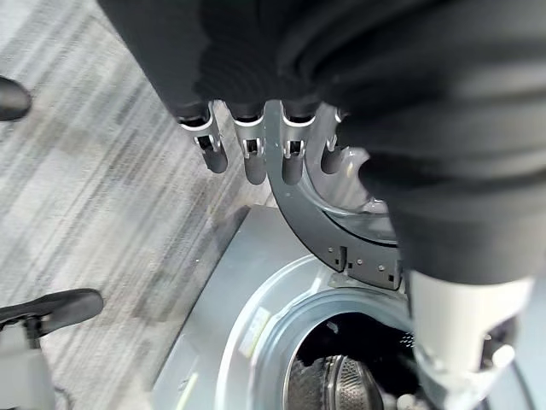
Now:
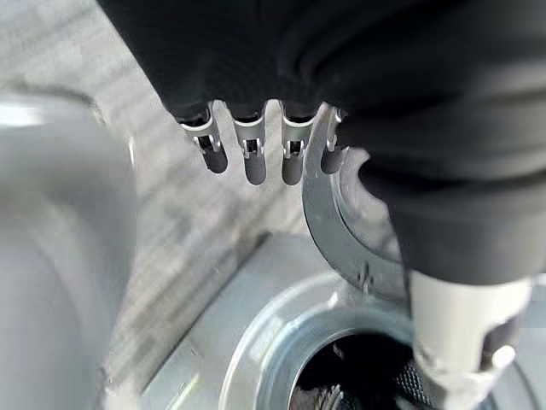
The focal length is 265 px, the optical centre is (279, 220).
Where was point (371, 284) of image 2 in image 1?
[350, 270]
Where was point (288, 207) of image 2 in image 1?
hidden
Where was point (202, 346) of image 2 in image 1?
[196, 343]
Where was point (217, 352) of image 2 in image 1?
[209, 349]
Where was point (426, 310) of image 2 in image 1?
on the gripper
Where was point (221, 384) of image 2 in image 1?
[216, 382]
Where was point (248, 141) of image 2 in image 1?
on the gripper
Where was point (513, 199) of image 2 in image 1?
on the gripper
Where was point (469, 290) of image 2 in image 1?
on the gripper
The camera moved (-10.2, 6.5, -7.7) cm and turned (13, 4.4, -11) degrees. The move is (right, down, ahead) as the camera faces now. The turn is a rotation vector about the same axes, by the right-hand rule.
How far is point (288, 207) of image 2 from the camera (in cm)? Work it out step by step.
Same point in image 1: hidden, so can't triangulate
Estimated depth: about 75.1 cm
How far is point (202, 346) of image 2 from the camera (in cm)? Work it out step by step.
Same point in image 1: (196, 343)
Lens distortion: small
With the camera's turn undone = (196, 343) rotated by (-13, -4.4, 11) degrees = (127, 407)
Disparity in x = 127 - 202 = -75 px
Pixels from centre = 127 - 279 = -152 px
Depth = (focal length * move right - pixels from centre * move ahead) / disparity = (265 * (-10.2) - (-152) * (-7.7)) / (-75) = (-2703 - 1170.4) / (-75) = -3873.4 / (-75) = 51.6 cm
